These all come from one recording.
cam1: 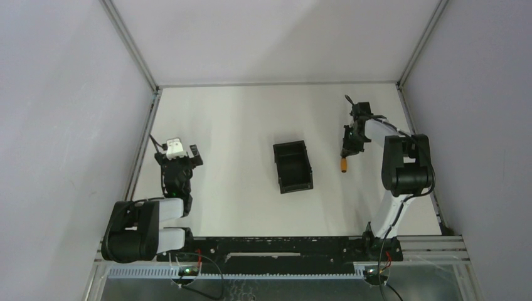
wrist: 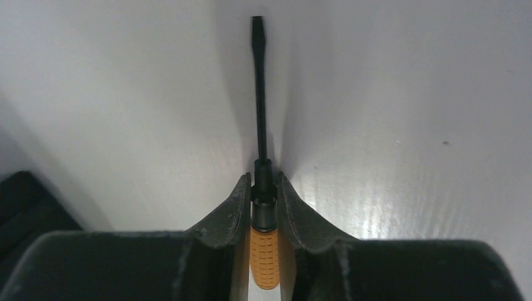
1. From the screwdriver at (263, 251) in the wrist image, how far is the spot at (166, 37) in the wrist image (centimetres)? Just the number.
12.1
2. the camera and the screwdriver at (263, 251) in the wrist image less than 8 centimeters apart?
no
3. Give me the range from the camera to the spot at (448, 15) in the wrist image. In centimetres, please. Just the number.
9.9
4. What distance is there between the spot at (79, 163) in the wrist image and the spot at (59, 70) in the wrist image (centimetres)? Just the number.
6.5
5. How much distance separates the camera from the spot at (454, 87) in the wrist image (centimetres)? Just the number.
11.2
